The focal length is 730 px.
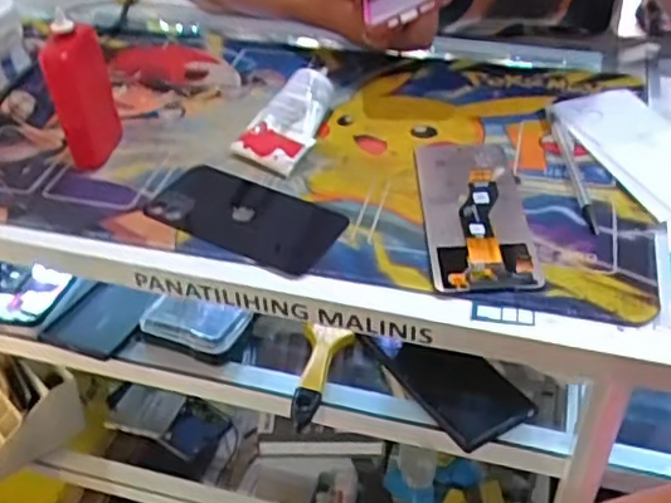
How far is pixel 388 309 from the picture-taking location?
1.492 feet

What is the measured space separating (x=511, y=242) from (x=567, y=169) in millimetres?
95

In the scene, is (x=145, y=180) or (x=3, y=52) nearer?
(x=145, y=180)

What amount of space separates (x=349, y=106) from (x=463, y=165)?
116 mm

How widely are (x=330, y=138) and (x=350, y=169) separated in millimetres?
33

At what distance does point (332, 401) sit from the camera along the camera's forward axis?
638 millimetres

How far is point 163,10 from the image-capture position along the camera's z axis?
2.476 ft

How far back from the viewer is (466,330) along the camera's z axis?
0.447 metres

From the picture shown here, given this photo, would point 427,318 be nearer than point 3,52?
Yes

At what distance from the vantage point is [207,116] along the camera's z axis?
0.607m

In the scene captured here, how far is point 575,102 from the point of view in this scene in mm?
591

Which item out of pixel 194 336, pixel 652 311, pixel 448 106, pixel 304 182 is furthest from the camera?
pixel 194 336

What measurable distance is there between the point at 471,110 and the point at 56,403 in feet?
1.905

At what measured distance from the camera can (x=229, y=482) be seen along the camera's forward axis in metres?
1.160

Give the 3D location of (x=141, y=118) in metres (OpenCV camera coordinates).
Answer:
(-0.158, -0.109, 0.601)

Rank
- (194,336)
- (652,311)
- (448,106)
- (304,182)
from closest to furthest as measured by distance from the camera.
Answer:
1. (652,311)
2. (304,182)
3. (448,106)
4. (194,336)

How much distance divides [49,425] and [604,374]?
65.8cm

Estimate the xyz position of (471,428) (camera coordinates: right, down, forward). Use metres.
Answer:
(0.112, 0.145, 0.605)

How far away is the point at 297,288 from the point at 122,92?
0.899 ft

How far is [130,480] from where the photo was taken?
0.876m

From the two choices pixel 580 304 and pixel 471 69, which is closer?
pixel 580 304

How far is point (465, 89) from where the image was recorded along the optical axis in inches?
24.22

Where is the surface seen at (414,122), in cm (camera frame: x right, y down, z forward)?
(6.4, -10.3, 58.0)
